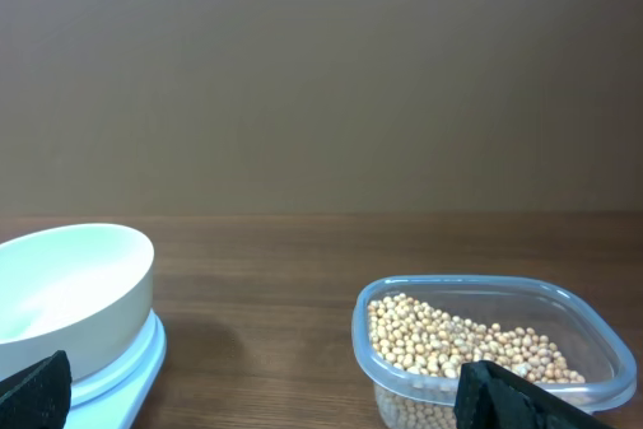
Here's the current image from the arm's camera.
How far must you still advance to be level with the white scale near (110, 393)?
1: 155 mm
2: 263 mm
1: 155 mm
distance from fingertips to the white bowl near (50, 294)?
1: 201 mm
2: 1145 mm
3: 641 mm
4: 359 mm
4: 359 mm
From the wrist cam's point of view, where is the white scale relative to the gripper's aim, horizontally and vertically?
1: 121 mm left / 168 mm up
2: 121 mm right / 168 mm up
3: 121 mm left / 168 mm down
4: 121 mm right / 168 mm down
3: 121 mm left / 168 mm down
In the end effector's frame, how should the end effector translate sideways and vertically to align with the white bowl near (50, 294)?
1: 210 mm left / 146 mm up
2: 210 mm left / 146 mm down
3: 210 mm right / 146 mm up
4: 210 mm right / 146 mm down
2: 210 mm left / 146 mm down
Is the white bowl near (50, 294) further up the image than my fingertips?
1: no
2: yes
2: yes
